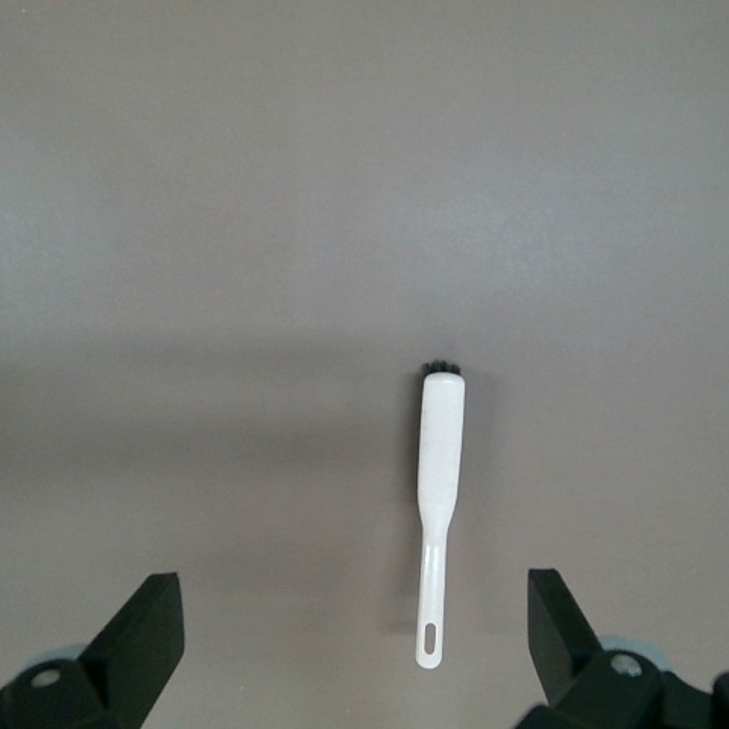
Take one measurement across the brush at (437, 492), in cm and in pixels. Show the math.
Real size ≈ 27.6 cm
Edge pixels: (427, 668), (444, 371)
Size in pixels = √((444 − 427)² + (668 − 371)²) = 297 px
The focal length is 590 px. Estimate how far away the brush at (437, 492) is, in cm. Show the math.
Depth = focal length × real size / size in pixels = 590 × 27.6 / 297 = 54.8 cm
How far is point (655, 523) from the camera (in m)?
0.605
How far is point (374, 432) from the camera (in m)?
0.595
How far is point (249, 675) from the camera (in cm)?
63.4
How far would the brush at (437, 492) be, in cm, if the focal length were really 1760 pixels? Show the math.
Depth = focal length × real size / size in pixels = 1760 × 27.6 / 297 = 163.6 cm
